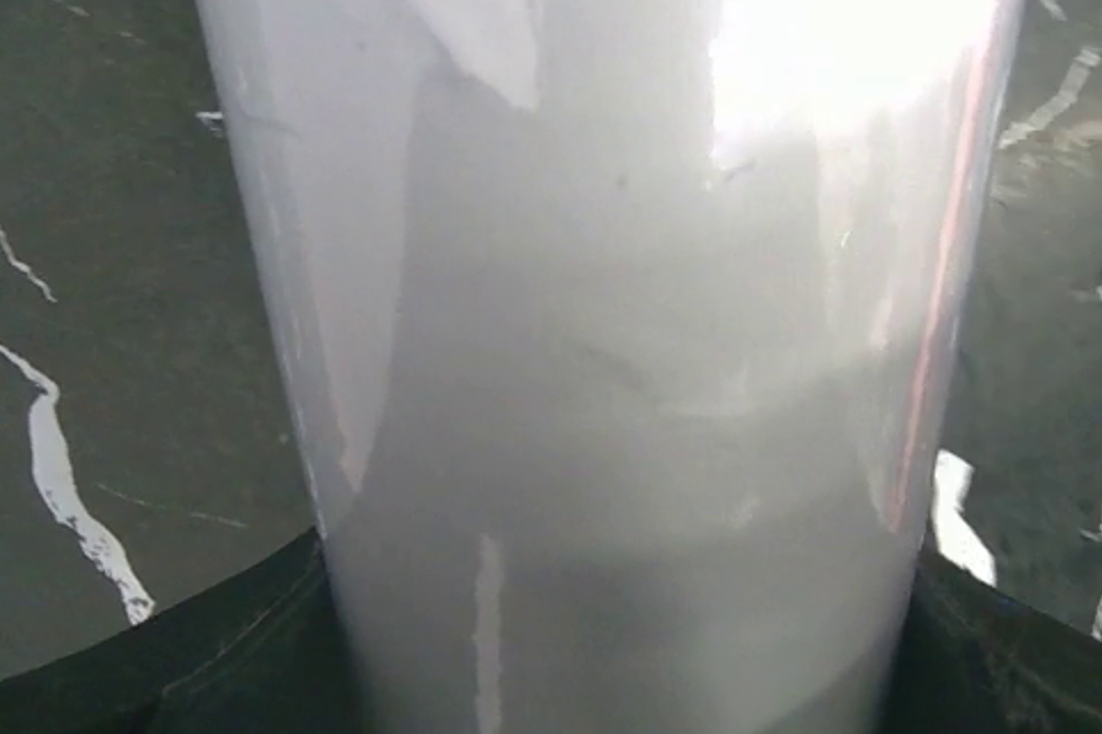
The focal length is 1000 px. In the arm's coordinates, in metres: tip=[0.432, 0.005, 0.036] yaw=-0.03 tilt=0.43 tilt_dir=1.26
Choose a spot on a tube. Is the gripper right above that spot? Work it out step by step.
Tube: at (613, 60)
Spot straight below the gripper: (618, 513)
Gap right in the image ≈ -0.008 m
Gap up in the image ≈ 0.075 m
Image right, in the arm's axes = (cos(yaw), sin(yaw)) = (cos(-0.03), sin(-0.03)) = (1.000, -0.030)
Image up, in the arm's axes = (-sin(yaw), cos(yaw)) = (0.030, 1.000)
Move = gap right · image right + gap up · image up = -0.008 · (1.000, -0.030) + 0.075 · (0.030, 1.000) = (-0.006, 0.075) m
Target = tip + move = (0.432, 0.005) + (-0.006, 0.075) = (0.426, 0.080) m
Length of the move = √((-0.006)² + 0.075²) = 0.075 m
Lined up (within 0.02 m)? 0.075 ≥ 0.02, so no
